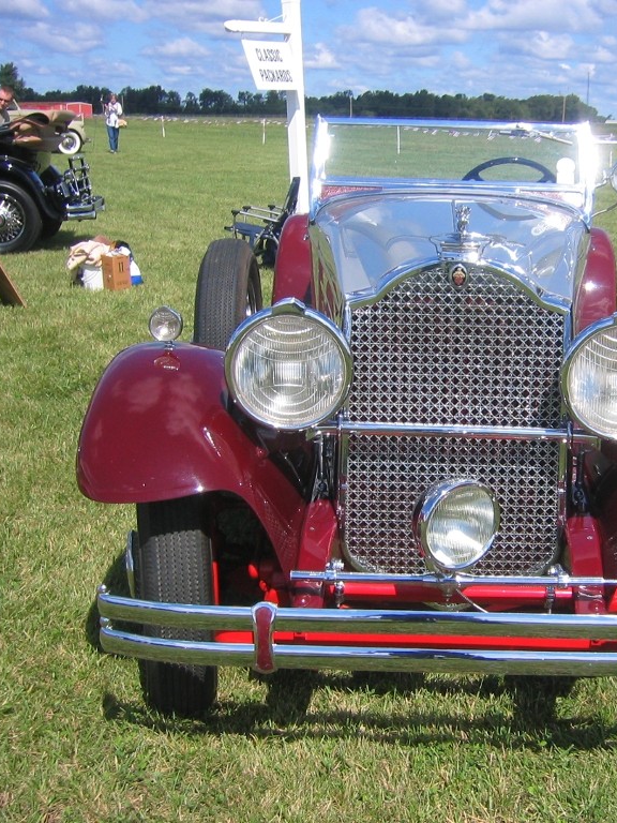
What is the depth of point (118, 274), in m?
7.859
